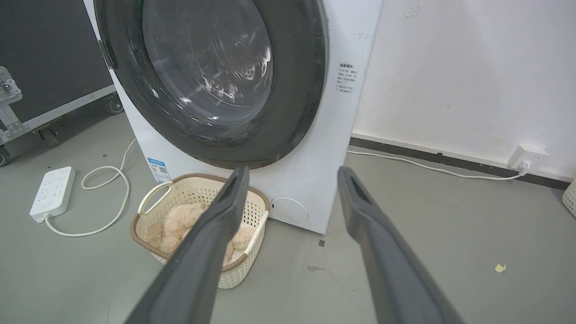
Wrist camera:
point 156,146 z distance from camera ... 65.2 centimeters
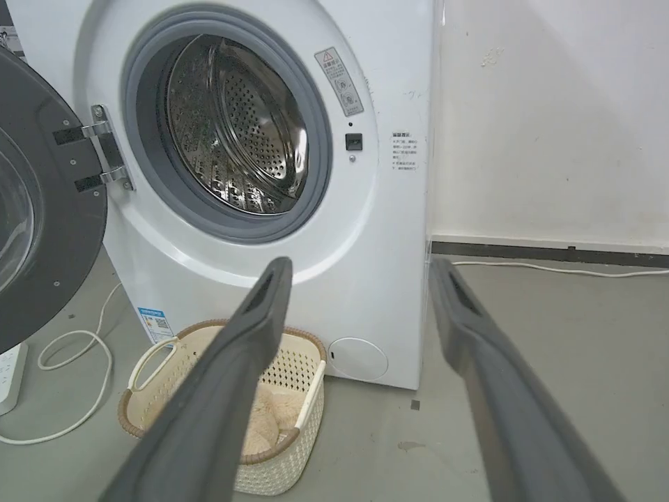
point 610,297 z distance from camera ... 81.9 centimeters
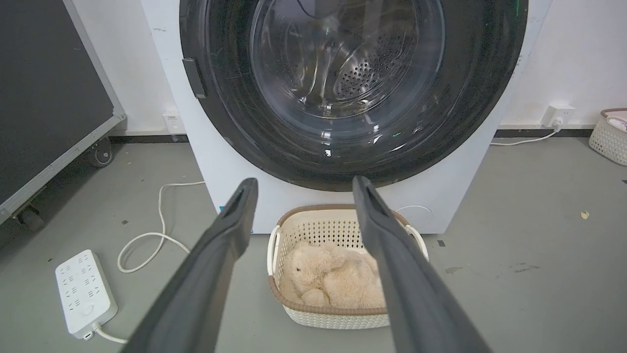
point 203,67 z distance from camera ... 36.5 centimeters
